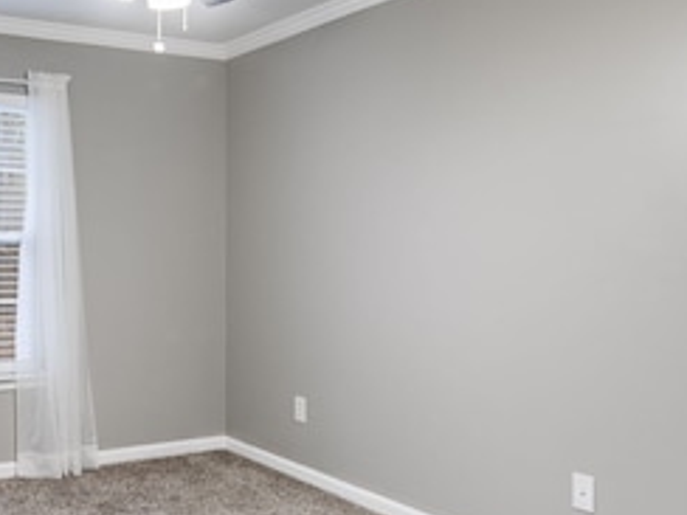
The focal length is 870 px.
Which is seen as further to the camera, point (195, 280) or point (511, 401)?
point (195, 280)

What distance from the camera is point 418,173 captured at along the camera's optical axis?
12.6 ft

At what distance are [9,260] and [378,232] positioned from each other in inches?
73.0

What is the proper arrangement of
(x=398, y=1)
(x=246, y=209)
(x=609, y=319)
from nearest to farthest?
1. (x=609, y=319)
2. (x=398, y=1)
3. (x=246, y=209)

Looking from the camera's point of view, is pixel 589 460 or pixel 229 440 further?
pixel 229 440

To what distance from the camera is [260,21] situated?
14.5ft

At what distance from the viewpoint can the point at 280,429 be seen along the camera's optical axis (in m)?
4.59

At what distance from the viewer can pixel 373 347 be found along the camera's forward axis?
13.3 feet

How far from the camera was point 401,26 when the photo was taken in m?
3.91

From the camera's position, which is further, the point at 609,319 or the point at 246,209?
the point at 246,209

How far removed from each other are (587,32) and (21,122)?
104 inches

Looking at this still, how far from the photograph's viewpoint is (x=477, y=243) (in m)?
3.60

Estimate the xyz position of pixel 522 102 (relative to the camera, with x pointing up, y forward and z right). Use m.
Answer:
(0.57, 3.45, 0.63)

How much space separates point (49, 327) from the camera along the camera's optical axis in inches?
165

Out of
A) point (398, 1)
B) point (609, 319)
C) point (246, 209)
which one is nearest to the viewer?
point (609, 319)

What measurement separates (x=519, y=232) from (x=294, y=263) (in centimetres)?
136

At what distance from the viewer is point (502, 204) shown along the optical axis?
351 centimetres

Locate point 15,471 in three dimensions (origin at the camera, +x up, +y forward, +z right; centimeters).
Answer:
(-109, 418, -166)

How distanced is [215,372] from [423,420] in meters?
1.55

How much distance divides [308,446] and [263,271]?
0.94m

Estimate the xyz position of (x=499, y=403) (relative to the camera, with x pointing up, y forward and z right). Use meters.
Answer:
(-0.55, 3.51, 0.56)

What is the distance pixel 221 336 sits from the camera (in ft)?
16.3

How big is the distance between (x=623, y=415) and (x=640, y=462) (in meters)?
0.16
